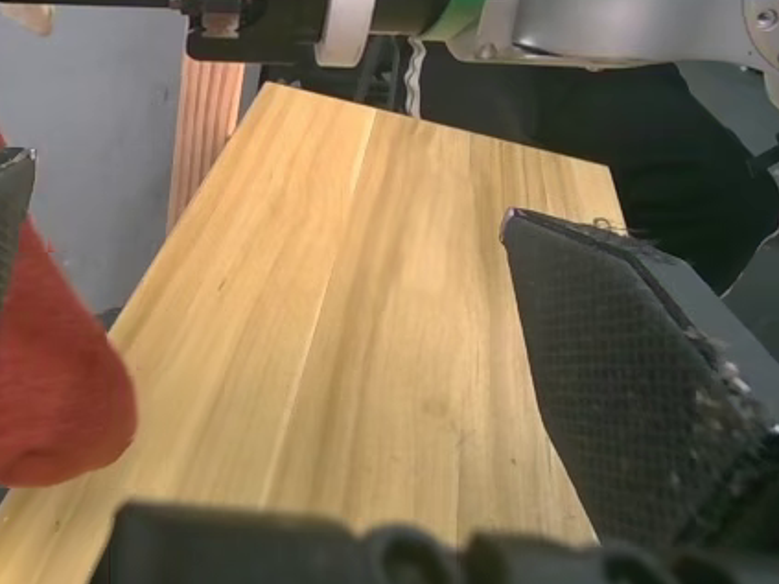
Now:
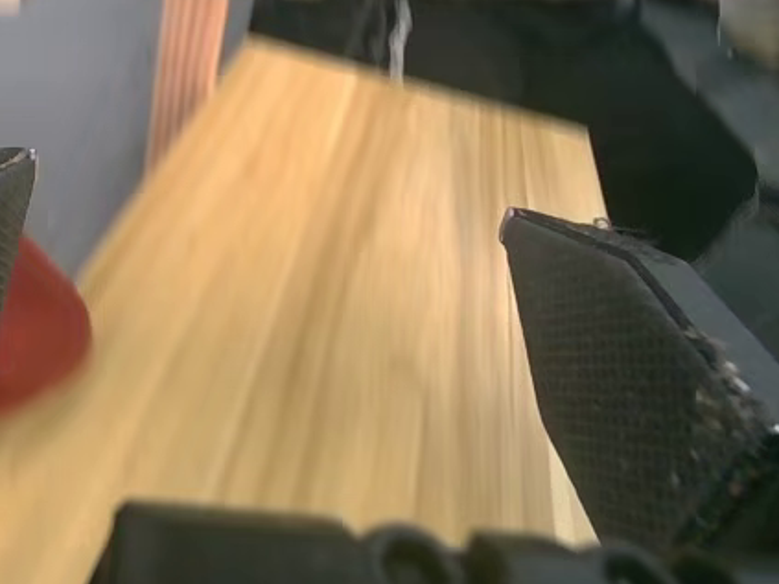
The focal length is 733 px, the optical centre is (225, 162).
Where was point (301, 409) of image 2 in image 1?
[337, 455]
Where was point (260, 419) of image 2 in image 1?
[297, 466]
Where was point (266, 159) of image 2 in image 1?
[290, 200]
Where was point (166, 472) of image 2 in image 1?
hidden
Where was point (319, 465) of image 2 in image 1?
[358, 511]
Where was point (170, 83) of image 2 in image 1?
[191, 125]
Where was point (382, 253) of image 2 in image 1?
[410, 292]
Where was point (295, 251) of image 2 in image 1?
[324, 293]
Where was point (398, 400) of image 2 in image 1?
[434, 443]
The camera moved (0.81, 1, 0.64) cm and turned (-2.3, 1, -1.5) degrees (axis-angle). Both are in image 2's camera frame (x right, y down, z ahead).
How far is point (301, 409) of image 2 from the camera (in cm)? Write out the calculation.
In image 1: (337, 455)
Lens distortion: small
Without the rotation = (337, 455) rotated by (2.3, -1, 1.5) degrees = (315, 423)
Parallax in x = 315 − 301 = 14 px
Pixels from centre = 315 − 225 = 90 px
Depth = (focal length × move right − pixels from centre × move ahead) ÷ parallax = (733 × 0.81 − 90 × 0.64) ÷ 14 = (593.73 − 57.6) ÷ 14 = 536.13 ÷ 14 = 38.3 cm
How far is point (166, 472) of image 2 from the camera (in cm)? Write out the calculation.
In image 1: hidden, so can't triangulate
Depth by eye ≈ 32.6 cm
